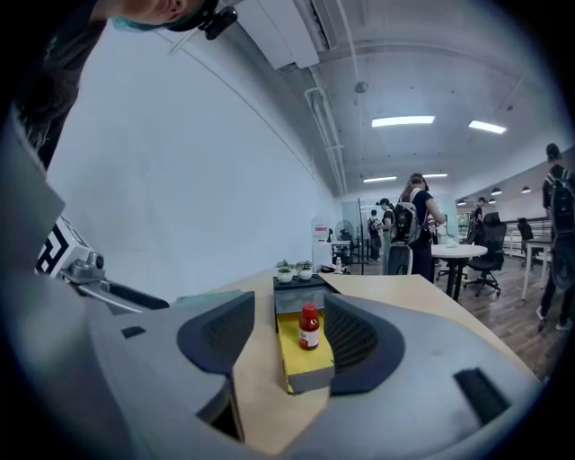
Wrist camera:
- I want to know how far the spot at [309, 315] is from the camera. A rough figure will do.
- 25 cm.
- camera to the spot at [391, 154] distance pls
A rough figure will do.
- 365 cm.
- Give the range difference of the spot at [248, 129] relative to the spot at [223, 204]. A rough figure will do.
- 22 cm.
